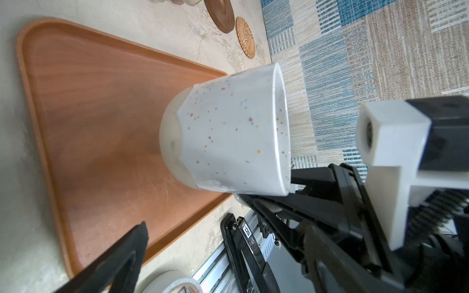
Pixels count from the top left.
Operator: What is the maximum extent of the speckled white cup?
Robot: around 119 mm
Operator: i need the depth for the speckled white cup
Robot: 98 mm, roughly.
